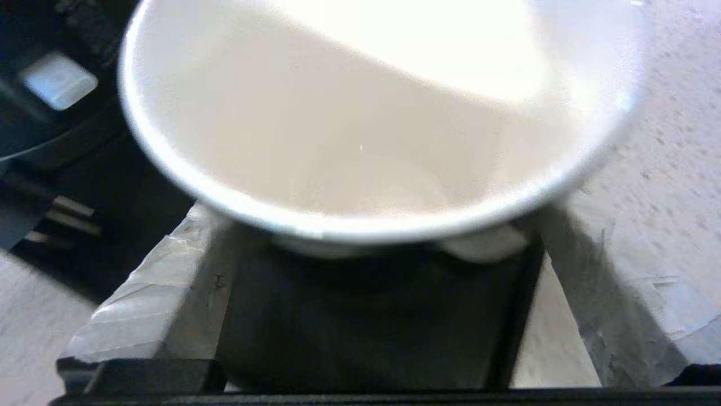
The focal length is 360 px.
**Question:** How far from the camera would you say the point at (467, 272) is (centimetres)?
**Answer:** 14.0

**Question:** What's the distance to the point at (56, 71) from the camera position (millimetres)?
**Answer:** 141

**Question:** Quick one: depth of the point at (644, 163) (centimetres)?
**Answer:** 15.8

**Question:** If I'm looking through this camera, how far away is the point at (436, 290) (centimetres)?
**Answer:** 14.0

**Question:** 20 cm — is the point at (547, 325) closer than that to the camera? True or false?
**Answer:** true

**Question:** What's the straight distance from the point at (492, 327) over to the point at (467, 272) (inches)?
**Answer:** 0.8

